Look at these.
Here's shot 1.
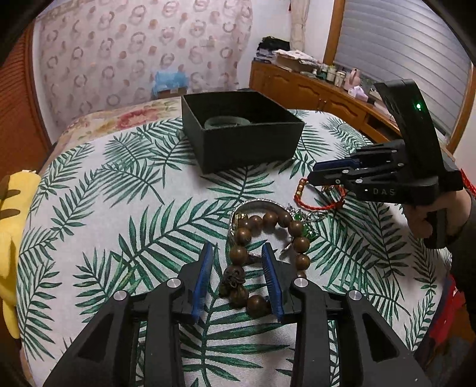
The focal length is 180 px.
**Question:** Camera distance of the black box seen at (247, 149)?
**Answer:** Around 19.8 cm.

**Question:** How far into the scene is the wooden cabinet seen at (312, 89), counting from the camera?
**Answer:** Approximately 125.6 cm.

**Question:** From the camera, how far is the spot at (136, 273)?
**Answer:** Roughly 12.3 cm from the viewpoint.

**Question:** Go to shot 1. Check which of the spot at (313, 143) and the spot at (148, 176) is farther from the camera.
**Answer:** Probably the spot at (313, 143).

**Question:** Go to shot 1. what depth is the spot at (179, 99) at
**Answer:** The spot at (179, 99) sits about 109.3 cm away.

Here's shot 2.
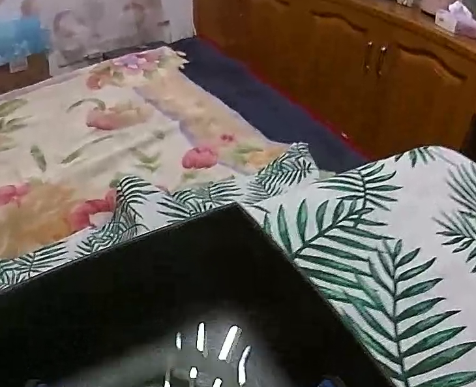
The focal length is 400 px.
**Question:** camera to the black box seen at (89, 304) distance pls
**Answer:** That's 14.7 cm.

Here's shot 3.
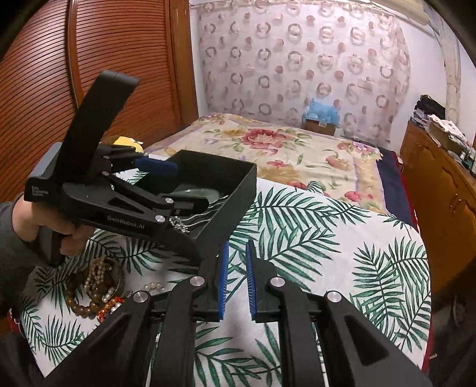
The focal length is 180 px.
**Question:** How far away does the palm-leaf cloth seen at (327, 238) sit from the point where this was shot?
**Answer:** Somewhere near 20.4 cm.

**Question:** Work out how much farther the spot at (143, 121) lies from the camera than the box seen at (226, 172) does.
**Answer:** About 71.5 cm.

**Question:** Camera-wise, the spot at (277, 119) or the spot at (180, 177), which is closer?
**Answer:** The nearer one is the spot at (180, 177).

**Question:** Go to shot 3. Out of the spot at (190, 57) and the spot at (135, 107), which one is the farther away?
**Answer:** The spot at (190, 57) lies farther out.

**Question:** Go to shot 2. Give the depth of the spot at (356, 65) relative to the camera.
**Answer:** Somewhere near 138.3 cm.

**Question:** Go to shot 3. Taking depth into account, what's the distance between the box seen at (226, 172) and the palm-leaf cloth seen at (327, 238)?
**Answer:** ~16.1 cm

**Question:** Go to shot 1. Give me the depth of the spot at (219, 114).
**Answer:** Close to 27.6 cm.

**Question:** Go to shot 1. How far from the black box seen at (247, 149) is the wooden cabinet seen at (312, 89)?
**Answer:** They're about 153.1 cm apart.

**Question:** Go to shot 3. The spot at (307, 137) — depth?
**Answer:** Its depth is about 108.5 cm.

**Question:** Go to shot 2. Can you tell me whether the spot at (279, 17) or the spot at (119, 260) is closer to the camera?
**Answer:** The spot at (119, 260) is nearer.

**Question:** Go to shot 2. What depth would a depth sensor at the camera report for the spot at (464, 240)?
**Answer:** Estimated at 25.7 cm.

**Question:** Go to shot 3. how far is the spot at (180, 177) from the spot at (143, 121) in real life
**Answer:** Just about 95.9 cm.

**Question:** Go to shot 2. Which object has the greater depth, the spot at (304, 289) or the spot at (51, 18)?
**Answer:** the spot at (51, 18)

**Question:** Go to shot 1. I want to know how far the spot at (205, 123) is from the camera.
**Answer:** About 26.0 cm from the camera.

